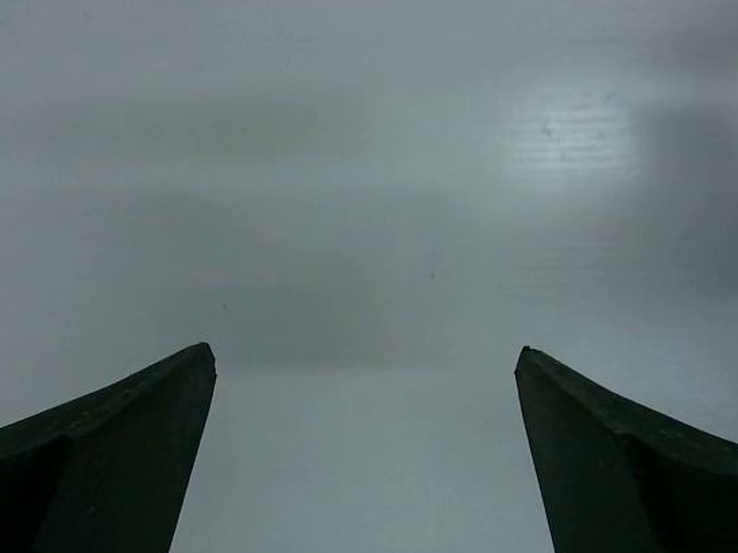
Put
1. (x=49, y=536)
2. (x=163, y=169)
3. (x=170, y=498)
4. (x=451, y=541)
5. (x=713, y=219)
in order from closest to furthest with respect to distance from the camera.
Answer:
(x=49, y=536) → (x=170, y=498) → (x=713, y=219) → (x=163, y=169) → (x=451, y=541)

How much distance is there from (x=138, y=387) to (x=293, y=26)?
0.708 ft

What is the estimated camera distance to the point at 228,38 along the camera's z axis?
272 millimetres

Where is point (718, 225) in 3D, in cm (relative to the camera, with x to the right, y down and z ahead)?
(17.8, -2.6, 26.2)

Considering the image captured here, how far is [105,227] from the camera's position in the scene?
0.31m

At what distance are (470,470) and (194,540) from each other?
192 mm

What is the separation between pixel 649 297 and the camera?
0.28 meters

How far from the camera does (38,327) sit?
32.7 centimetres

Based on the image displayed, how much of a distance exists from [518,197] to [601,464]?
201 millimetres

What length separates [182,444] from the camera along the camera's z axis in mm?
128

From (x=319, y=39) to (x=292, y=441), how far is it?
0.23 meters

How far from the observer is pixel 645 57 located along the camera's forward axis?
0.25 m

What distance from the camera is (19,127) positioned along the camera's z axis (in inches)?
11.72

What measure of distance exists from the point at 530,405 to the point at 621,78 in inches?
7.57

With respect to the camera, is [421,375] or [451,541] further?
[451,541]

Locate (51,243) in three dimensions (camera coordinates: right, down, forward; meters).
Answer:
(-0.184, -0.019, 0.312)

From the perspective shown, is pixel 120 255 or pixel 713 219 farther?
pixel 120 255

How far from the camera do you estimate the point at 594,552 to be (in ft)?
0.30

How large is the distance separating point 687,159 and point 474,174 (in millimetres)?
105

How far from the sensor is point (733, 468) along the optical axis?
0.198 ft

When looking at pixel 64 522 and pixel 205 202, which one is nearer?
pixel 64 522

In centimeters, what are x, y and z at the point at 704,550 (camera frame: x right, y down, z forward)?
(4.0, 3.3, 6.0)

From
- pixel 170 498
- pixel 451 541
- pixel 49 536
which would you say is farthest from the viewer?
pixel 451 541
